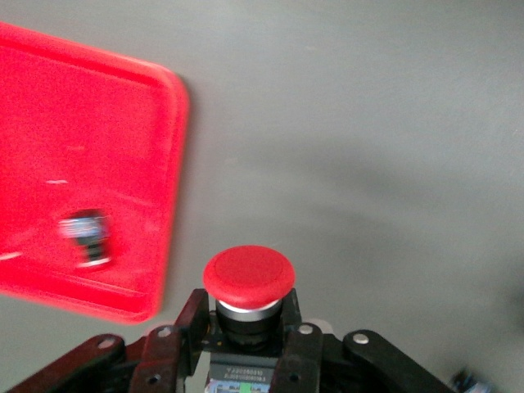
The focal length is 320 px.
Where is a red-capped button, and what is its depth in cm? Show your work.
Location: (248, 277)
Edge pixels: (203, 277), (294, 277)
Apparent size = 294 - 203 = 91 px
Physical size ≈ 4.0 cm
Distance = focal length × physical size / apparent size = 320 × 4.0 / 91 = 14.1 cm
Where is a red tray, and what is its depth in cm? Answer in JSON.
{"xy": [93, 118], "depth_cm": 34.5}
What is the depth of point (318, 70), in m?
0.31
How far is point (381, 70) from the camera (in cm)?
30.7
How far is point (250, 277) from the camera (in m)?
0.14
